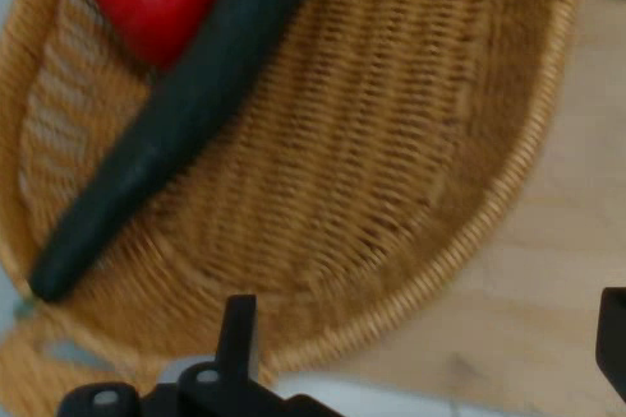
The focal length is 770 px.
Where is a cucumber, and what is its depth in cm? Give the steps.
Location: (194, 97)
Opposite edges: (154, 87), (219, 129)
Apparent size = sqrt((219 - 154)^2 + (129 - 87)^2) = 77 px
Physical size ≈ 3.6 cm
Depth = focal length * physical size / apparent size = 770 * 3.6 / 77 = 36.0 cm
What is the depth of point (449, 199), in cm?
33.2
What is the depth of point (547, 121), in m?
0.305
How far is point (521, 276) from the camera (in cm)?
32.7
